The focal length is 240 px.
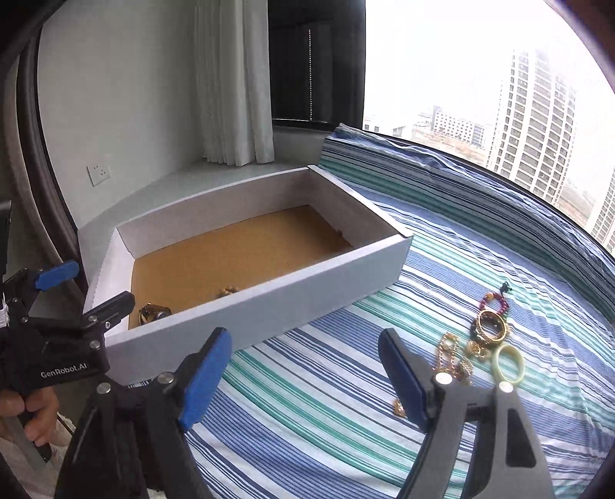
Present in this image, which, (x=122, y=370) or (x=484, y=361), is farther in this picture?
(x=484, y=361)

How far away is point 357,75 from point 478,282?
72.8cm

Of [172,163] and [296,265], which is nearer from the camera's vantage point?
[296,265]

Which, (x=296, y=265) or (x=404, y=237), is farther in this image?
(x=296, y=265)

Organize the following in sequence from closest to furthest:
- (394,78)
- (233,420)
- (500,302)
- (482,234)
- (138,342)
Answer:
(138,342) < (233,420) < (500,302) < (482,234) < (394,78)

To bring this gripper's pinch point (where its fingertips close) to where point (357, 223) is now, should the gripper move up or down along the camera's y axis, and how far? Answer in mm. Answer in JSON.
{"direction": "up", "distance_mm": 113}

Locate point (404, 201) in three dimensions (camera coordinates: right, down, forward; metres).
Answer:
(0.277, -0.177, 0.597)

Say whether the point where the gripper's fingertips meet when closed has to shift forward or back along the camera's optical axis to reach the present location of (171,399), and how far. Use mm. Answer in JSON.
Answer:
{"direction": "back", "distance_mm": 67}

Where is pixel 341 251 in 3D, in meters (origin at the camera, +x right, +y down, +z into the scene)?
(0.069, -0.027, 0.442)

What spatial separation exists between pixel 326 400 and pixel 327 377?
32 millimetres

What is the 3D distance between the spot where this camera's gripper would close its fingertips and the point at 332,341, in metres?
0.197

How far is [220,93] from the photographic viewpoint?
0.651m

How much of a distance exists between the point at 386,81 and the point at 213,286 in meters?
0.803

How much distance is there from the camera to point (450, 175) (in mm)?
508

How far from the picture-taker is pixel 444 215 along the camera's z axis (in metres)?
0.552

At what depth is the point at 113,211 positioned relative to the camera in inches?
25.68

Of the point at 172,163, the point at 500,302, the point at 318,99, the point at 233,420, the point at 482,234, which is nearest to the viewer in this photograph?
the point at 233,420

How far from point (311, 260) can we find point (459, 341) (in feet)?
0.952

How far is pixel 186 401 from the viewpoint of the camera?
6.4 cm

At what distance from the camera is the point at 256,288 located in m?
0.254

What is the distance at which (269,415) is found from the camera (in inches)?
9.28

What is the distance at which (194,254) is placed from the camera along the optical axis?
44.3 centimetres

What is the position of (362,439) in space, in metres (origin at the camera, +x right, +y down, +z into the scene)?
(0.067, 0.200, 0.211)

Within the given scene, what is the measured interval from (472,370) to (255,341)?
0.312 meters

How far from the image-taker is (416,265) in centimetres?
41.4

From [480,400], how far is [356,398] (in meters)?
0.225

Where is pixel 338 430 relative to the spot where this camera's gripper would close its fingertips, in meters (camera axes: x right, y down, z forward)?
(0.038, 0.154, 0.093)
